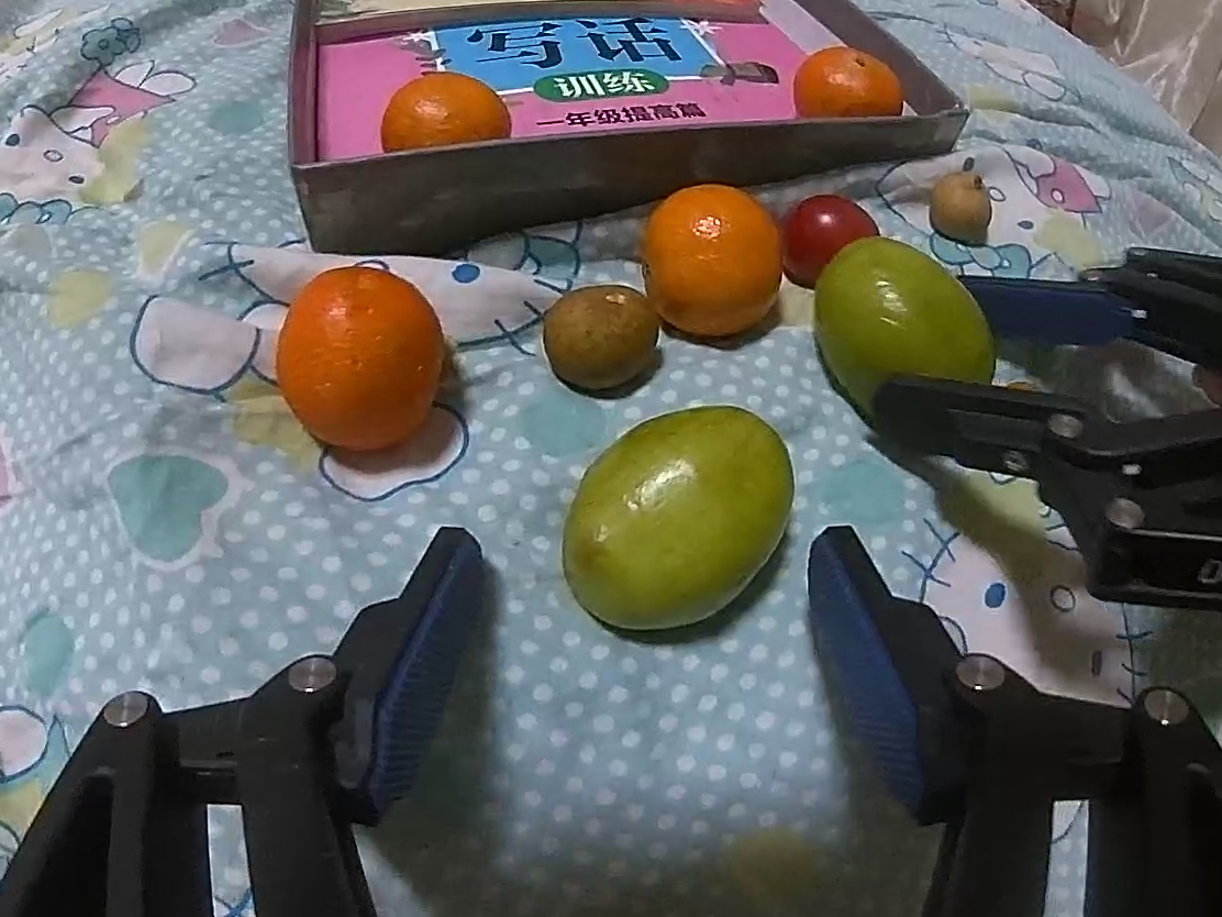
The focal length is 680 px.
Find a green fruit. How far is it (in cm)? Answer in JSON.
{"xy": [678, 518], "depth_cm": 12.0}
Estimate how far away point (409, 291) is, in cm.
13.7
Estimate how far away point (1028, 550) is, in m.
0.15
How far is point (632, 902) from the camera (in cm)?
9.1
